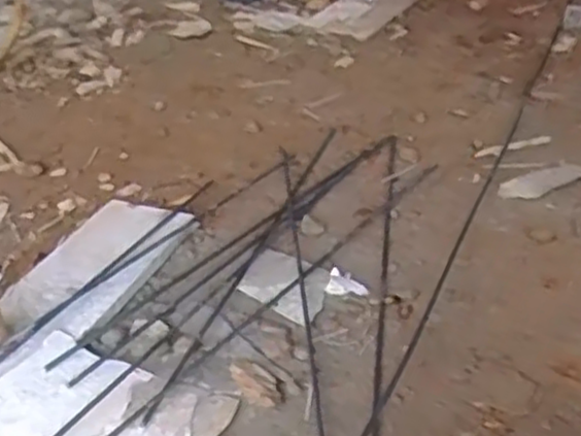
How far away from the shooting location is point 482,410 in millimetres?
875

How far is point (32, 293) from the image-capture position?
1.00 m

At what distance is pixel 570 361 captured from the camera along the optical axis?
3.108 ft

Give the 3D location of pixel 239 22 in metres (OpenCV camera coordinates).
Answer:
(-0.122, -0.461, 1.879)

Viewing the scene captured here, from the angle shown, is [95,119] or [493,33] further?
[493,33]

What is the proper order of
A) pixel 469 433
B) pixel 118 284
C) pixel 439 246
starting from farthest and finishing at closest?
1. pixel 439 246
2. pixel 118 284
3. pixel 469 433

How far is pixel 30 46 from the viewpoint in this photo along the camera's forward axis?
5.721ft

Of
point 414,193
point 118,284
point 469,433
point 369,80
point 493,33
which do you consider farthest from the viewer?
point 493,33

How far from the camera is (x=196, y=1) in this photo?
2016 millimetres

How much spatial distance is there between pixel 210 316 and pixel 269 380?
0.15 metres

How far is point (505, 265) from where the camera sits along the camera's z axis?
110.2cm

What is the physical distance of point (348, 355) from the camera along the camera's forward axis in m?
0.94

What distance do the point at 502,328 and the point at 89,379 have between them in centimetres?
51.3

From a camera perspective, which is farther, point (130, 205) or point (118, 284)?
point (130, 205)

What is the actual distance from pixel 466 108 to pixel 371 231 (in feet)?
1.58

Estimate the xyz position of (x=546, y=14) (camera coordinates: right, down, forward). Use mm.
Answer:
(587, -464, 1876)

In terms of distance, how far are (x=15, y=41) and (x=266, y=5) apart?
62.1 cm

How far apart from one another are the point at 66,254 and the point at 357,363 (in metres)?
0.44

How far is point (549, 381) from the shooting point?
918mm

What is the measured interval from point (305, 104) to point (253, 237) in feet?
1.49

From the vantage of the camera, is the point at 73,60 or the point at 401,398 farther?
the point at 73,60

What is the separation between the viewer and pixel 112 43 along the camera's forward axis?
5.875 feet

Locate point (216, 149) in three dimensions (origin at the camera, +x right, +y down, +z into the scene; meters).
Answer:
(-0.129, -0.118, 1.363)
